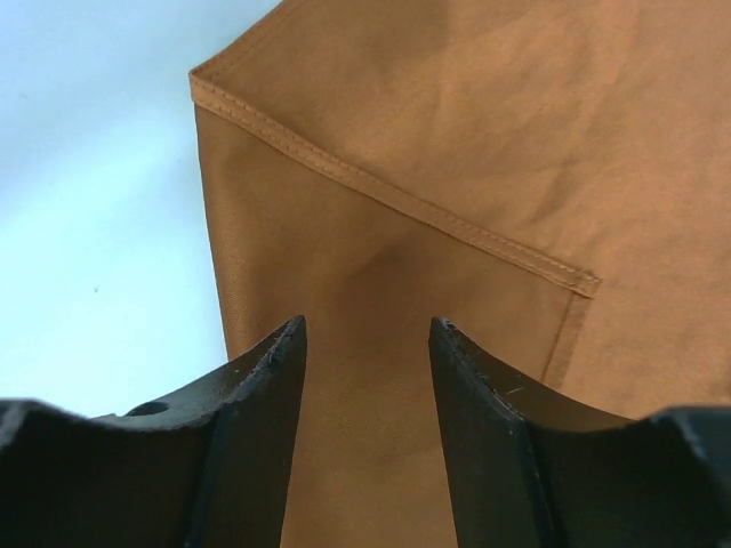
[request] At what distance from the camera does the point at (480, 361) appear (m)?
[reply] 0.105 m.
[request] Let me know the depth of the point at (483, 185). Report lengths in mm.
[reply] 180 mm.
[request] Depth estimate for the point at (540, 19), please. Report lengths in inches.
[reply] 7.4 in.
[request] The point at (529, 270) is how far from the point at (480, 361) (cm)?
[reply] 8.6 cm.
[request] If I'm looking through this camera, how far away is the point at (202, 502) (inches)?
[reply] 2.6 in.
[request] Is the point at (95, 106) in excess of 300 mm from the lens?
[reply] No.
